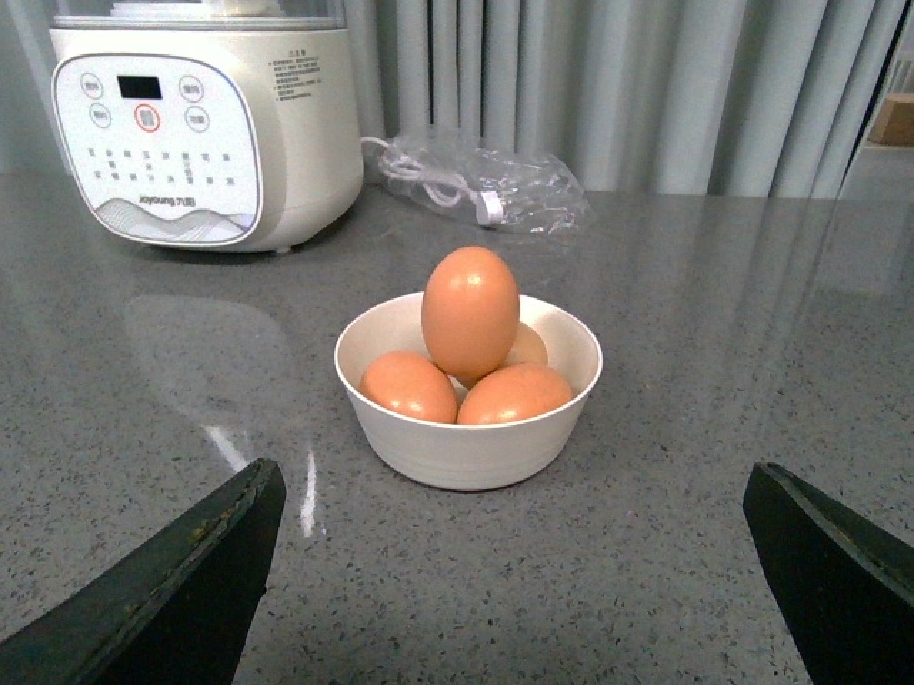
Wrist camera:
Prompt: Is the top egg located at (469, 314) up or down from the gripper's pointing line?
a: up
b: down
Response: b

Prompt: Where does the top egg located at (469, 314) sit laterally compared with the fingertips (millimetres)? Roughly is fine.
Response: left by 4 millimetres

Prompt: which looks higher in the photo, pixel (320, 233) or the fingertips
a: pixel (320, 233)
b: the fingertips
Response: a

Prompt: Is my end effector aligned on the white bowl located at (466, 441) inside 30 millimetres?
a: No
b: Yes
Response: a

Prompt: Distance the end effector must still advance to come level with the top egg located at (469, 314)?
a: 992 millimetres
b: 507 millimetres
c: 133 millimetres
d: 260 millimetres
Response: c

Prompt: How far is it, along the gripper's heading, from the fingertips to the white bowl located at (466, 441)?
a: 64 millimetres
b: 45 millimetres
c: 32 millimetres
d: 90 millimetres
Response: d

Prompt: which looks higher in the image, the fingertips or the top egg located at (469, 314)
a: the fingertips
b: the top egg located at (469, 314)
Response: b

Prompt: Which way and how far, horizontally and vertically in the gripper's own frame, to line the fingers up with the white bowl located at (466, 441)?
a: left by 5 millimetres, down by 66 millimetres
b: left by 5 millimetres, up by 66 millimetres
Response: a

